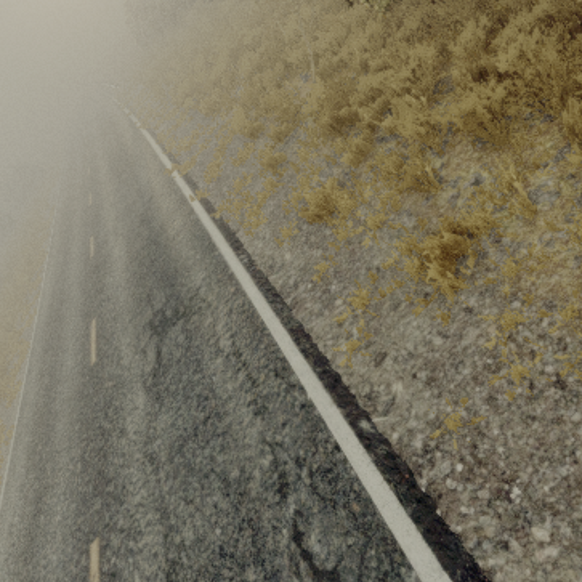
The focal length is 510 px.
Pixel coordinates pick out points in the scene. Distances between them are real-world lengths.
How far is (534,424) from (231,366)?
142 inches

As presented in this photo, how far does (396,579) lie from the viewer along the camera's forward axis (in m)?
3.73

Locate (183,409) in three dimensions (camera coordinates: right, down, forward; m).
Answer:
(-1.42, 1.52, 6.72)

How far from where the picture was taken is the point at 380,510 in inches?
160

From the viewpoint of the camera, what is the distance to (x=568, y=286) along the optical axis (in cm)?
402

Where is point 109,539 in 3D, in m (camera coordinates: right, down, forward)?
(-2.26, 3.03, 6.44)

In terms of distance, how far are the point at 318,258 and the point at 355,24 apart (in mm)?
4960

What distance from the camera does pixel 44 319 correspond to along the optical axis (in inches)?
626

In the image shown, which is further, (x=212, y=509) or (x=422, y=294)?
(x=212, y=509)

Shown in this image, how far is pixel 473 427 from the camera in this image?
13.2ft

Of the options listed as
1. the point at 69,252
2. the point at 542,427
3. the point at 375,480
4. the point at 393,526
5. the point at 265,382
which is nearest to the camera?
the point at 542,427

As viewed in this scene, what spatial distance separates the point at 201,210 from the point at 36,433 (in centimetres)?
591

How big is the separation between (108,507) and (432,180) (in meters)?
5.76

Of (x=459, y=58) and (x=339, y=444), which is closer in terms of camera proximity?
(x=339, y=444)

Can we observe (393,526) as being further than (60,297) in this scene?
No

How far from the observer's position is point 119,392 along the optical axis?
27.7ft

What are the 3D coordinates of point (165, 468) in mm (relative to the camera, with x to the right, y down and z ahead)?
(-1541, 2128, 6307)

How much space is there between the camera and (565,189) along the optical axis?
14.5 ft

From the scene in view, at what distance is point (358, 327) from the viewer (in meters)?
5.29

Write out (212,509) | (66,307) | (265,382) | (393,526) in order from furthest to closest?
(66,307) → (265,382) → (212,509) → (393,526)

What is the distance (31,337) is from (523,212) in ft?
54.6

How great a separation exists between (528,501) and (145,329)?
685cm

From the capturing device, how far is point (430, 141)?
18.7ft
